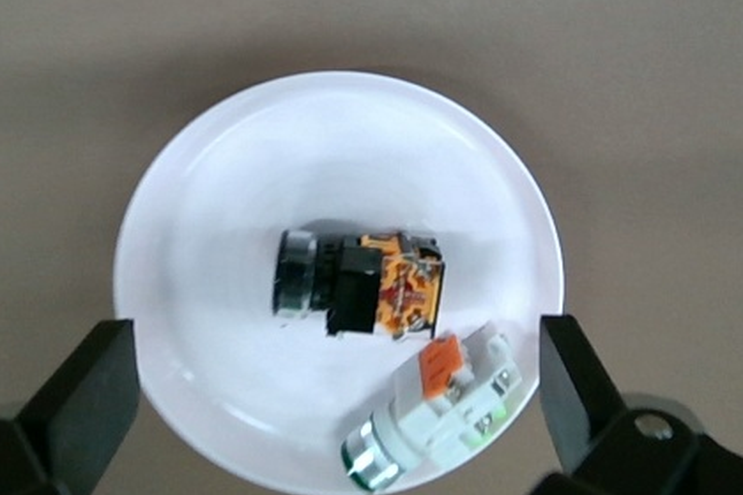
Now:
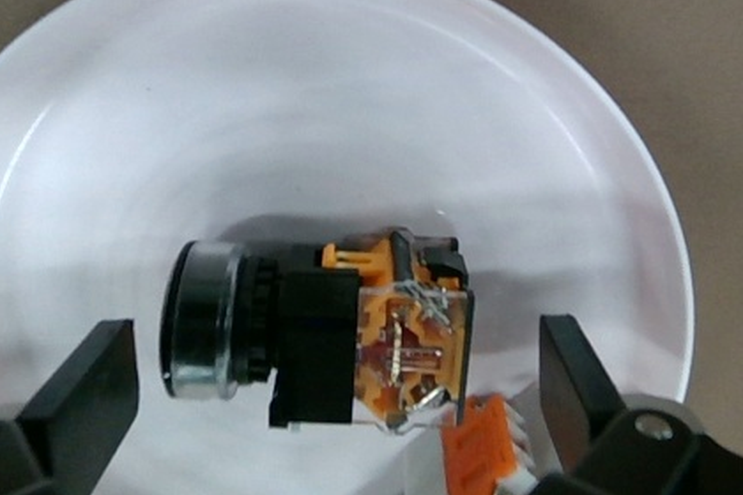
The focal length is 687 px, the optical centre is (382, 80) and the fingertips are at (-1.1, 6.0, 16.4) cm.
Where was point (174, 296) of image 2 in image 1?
[281, 257]
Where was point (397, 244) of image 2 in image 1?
[401, 239]
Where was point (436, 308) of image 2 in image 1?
[424, 270]
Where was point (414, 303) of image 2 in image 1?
[413, 266]
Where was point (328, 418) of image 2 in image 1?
[361, 329]
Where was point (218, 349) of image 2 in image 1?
[304, 288]
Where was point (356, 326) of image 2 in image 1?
[380, 278]
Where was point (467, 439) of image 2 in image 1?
[434, 358]
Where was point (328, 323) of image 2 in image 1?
[364, 276]
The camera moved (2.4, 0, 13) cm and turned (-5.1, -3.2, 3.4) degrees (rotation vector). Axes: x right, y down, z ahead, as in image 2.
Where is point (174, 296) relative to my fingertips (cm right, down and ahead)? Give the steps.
Same point in image 1: (281, 257)
Lens distortion: small
Corrected for the turn = (281, 257) rotated by (5.1, 3.2, -3.4) degrees = (330, 197)
Shift in x = 330 - 174 = 156 px
Pixels from centre = 330 - 382 = -52 px
Depth = (focal length · move right - pixels from centre · move ahead) / shift = (687 · 2.4 - (-52) · 13) / 156 = (1648.8 - (-676)) / 156 = 2324.8 / 156 = 14.9 cm
Right of the camera = (x - centre x) · depth / focal length = (174 - 382) · 14.9 / 687 = -4.5 cm
Down from the camera = (y - centre y) · depth / focal length = (296 - 80) · 14.9 / 687 = 4.7 cm
Offset = (right, down, depth) - fingertips = (-4.5, 4.7, 14.9) - (-1.1, 6.0, 16.4) = (-3.4, -1.3, -1.5) cm
Between the fingers? maybe
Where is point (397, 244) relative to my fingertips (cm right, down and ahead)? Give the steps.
Same point in image 1: (401, 239)
Lens distortion: small
Corrected for the turn = (401, 239) rotated by (5.1, 3.2, -3.4) degrees = (446, 174)
Shift in y = 174 - 244 = -70 px
Pixels from centre = 174 - 80 = 94 px
Depth = (focal length · move down - pixels from centre · move ahead) / shift = (687 · 0 - 94 · 13) / (-70) = (0 - 1222) / (-70) = -1222 / (-70) = 17.5 cm
Right of the camera = (x - centre x) · depth / focal length = (397 - 382) · 17.5 / 687 = 0.4 cm
Down from the camera = (y - centre y) · depth / focal length = (244 - 80) · 17.5 / 687 = 4.2 cm
Offset = (right, down, depth) - fingertips = (0.4, 4.2, 17.5) - (-1.1, 6.0, 16.4) = (1.5, -1.8, 1.1) cm
Between the fingers? maybe
